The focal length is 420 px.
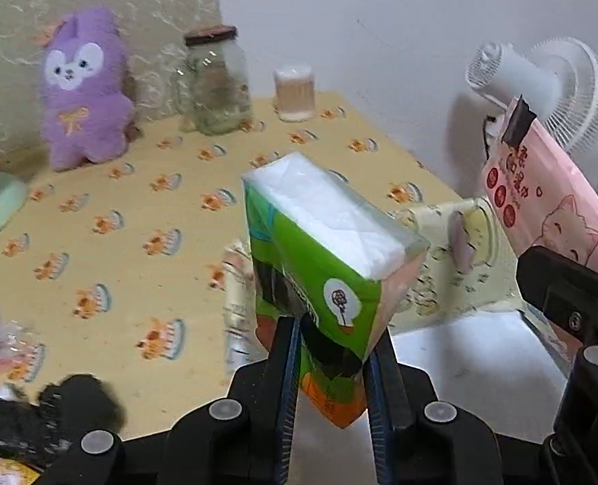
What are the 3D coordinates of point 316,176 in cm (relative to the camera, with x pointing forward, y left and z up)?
(11.2, -0.5, 1.8)

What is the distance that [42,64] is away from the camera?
1.545 feet

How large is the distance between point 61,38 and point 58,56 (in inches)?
1.23

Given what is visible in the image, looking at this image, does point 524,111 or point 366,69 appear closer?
point 524,111

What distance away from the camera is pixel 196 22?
0.56 metres

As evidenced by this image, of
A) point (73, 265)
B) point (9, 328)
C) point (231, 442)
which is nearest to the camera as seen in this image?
point (231, 442)

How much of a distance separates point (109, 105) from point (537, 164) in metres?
0.52

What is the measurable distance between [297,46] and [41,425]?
2.063 feet

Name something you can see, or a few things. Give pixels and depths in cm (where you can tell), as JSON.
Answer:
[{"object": "purple plush toy", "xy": [84, 86], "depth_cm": 47.1}, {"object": "green tissue pack", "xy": [322, 249], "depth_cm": 9.3}, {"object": "cotton swab tub", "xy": [296, 91], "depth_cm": 54.9}, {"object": "yellow fabric storage box", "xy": [451, 270], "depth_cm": 23.0}, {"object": "yellow tablecloth", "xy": [104, 237], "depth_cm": 38.4}, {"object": "glass jar", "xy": [216, 80]}]

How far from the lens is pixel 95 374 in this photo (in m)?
0.26

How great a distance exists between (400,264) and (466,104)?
831 mm

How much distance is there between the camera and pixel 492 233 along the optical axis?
0.734 ft

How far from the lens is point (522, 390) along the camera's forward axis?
216 millimetres

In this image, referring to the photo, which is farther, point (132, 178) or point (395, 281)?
point (132, 178)

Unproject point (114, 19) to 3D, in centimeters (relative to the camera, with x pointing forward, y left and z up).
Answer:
(49.9, 27.2, 31.5)

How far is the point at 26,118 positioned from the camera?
0.55m

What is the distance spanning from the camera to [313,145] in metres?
0.51

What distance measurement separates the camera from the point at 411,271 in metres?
0.09
